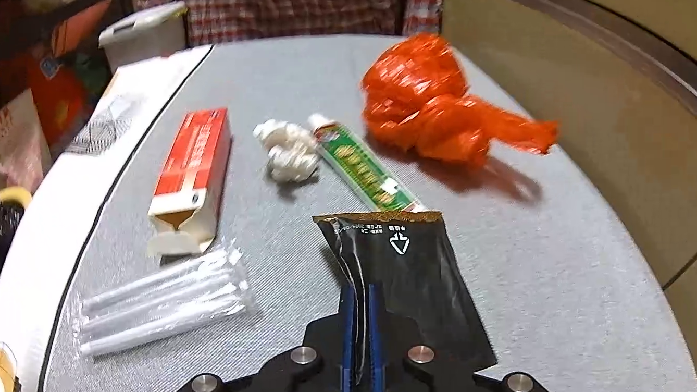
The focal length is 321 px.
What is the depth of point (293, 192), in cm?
19.1
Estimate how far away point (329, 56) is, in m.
0.350
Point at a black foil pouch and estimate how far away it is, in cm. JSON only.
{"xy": [406, 260], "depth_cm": 14.1}
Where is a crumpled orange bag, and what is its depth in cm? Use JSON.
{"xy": [433, 104], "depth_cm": 18.7}
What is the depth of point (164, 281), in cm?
14.1
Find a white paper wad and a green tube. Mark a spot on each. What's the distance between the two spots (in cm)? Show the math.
White paper wad: pixel (287, 148), depth: about 18.5 cm
Green tube: pixel (366, 165), depth: about 20.4 cm
Difference across the image: about 4.8 cm
Depth difference = 20.4 - 18.5 = 1.9 cm
Distance = sqrt(difference across the image^2 + depth difference^2) = sqrt(4.8^2 + 1.9^2) = 5.2 cm
